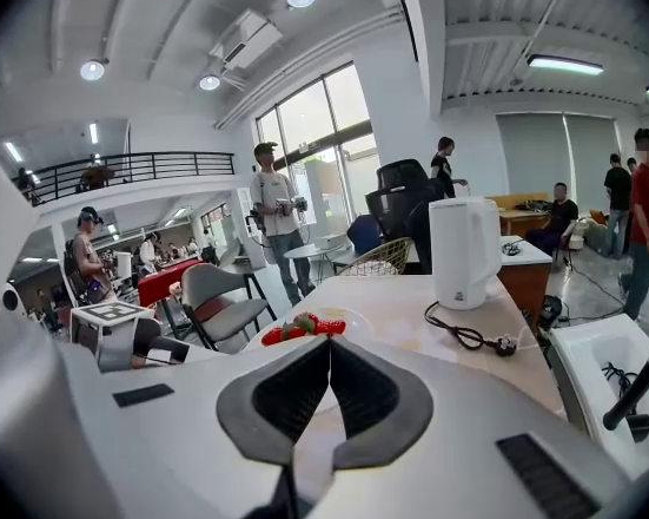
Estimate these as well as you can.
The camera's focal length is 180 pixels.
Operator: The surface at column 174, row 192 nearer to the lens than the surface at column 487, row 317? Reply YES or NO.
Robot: NO.
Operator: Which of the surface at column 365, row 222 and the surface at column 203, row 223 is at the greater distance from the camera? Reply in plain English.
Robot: I think the surface at column 203, row 223.
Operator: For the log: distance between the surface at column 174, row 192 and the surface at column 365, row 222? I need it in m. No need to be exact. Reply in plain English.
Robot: About 5.2 metres, straight-line.
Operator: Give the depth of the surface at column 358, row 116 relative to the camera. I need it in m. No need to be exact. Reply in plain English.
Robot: I'd say 3.4 metres.
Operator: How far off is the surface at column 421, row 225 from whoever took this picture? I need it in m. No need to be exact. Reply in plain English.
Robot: 1.0 metres or so.
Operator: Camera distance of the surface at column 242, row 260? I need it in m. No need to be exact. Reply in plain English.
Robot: Roughly 4.6 metres from the viewpoint.
